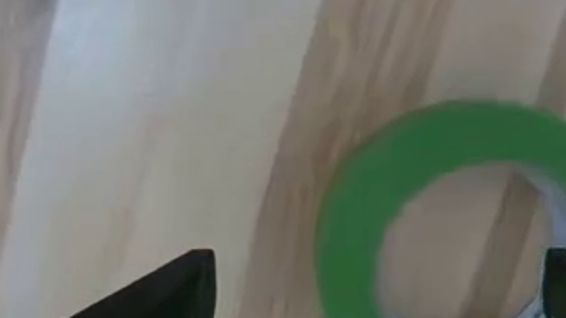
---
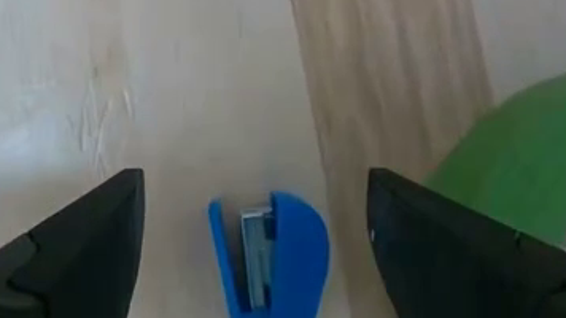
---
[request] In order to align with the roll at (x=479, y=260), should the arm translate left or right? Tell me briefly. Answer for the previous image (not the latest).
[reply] Looks like right.
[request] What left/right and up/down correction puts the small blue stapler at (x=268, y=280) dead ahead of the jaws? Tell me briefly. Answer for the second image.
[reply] About 0.2 cm right and 2.0 cm down.
